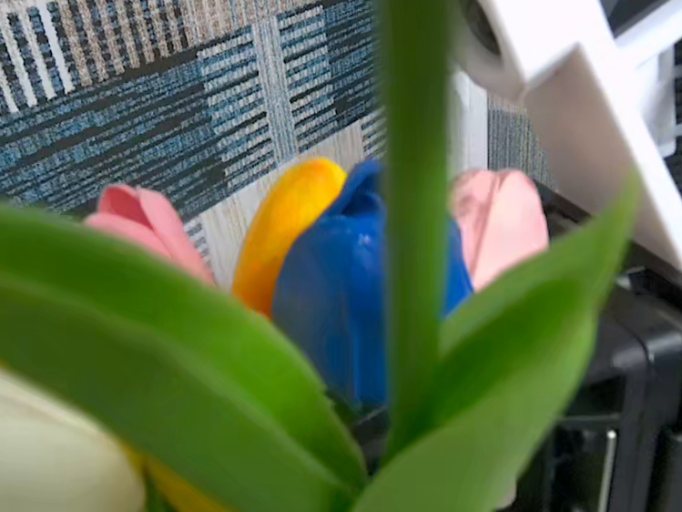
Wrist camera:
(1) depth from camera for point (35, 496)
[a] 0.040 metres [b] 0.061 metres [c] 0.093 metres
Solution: [c] 0.093 metres
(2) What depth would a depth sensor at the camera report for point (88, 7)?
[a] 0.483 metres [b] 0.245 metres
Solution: [a] 0.483 metres
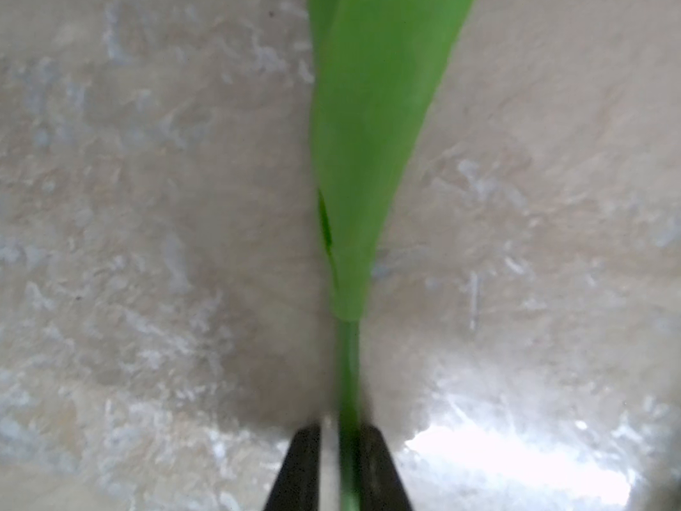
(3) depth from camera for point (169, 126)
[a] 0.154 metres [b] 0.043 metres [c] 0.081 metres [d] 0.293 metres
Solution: [c] 0.081 metres
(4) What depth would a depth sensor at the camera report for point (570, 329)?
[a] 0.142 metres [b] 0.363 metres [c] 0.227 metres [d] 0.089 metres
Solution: [d] 0.089 metres
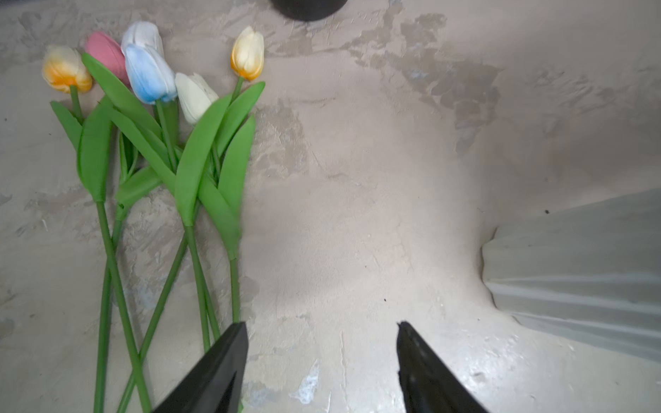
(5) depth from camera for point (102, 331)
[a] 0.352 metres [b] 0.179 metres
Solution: [b] 0.179 metres
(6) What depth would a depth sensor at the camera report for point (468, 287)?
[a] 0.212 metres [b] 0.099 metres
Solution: [a] 0.212 metres
